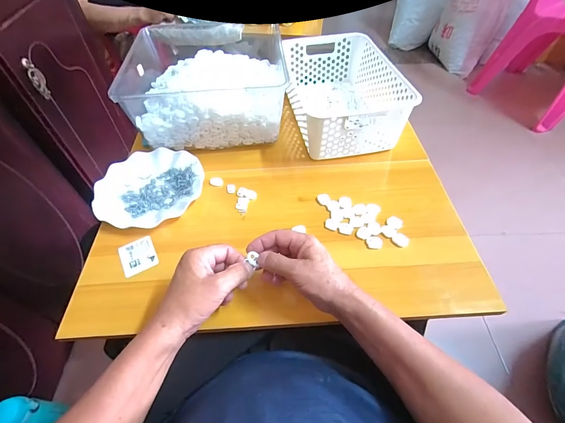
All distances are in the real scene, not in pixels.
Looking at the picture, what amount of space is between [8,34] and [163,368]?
75.2 centimetres

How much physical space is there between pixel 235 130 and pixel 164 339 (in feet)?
1.284

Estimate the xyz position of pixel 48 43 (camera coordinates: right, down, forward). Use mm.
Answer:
(-569, -409, 730)

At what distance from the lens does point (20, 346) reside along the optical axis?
662 mm

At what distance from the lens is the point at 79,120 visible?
864 mm

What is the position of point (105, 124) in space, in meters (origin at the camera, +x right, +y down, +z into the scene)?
(-0.566, -0.277, 0.959)

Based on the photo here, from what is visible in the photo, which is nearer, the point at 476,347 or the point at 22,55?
the point at 22,55

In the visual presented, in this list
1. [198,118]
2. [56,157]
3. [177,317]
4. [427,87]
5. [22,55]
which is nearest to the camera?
[177,317]

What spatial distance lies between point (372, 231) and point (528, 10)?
60.41 inches

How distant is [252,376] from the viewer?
326mm

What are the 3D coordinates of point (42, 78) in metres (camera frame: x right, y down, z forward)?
(-0.558, -0.309, 0.696)

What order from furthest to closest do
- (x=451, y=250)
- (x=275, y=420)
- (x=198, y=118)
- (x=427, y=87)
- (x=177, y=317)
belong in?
(x=427, y=87), (x=198, y=118), (x=451, y=250), (x=177, y=317), (x=275, y=420)

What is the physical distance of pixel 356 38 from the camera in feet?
2.276

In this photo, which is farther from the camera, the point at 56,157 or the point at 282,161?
the point at 56,157

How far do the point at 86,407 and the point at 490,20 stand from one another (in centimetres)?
218.2

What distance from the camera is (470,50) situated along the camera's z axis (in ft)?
5.525

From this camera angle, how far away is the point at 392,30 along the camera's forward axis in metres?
1.964

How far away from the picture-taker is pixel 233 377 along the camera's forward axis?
13.23 inches

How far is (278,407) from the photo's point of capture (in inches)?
10.82

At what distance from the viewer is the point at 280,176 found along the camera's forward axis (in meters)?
0.566

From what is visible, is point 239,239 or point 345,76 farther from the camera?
point 345,76

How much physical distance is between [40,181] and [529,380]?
1317 millimetres

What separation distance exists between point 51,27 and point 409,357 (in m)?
1.017
